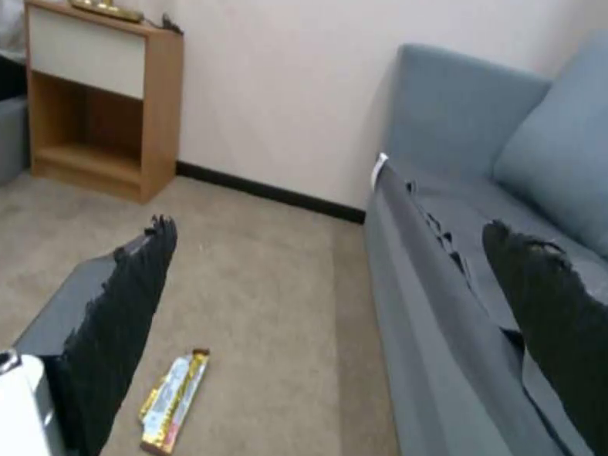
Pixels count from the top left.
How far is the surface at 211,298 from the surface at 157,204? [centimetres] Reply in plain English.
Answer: Just about 49.9 centimetres.
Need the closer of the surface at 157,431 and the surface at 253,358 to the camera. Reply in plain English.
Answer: The surface at 157,431, by the look of it.
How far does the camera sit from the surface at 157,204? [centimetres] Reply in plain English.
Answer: Somewhere near 132.8 centimetres.
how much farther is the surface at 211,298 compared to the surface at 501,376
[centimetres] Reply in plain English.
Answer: 55.8 centimetres farther.
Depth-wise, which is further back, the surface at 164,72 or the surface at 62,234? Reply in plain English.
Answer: The surface at 164,72 is farther.
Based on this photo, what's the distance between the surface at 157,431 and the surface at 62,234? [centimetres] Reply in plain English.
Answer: 64.3 centimetres or so.
